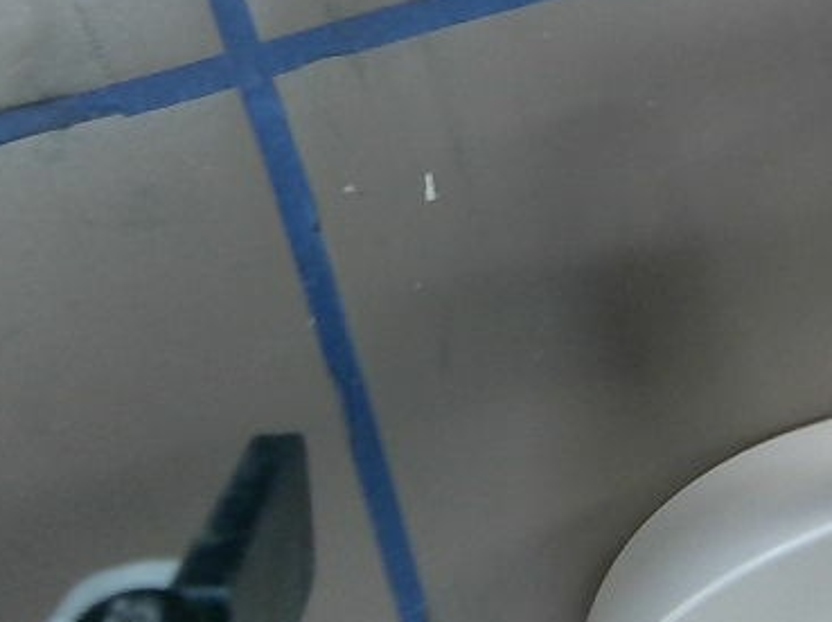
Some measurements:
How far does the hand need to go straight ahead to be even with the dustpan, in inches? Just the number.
6.2
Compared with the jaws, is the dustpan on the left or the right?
right
